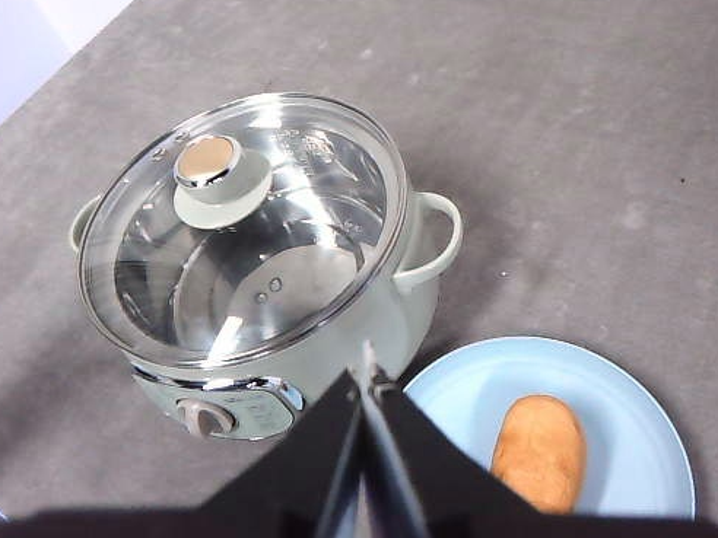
the lid at [238, 185] breadth: 24 cm
the lid at [238, 185] depth value: 42 cm
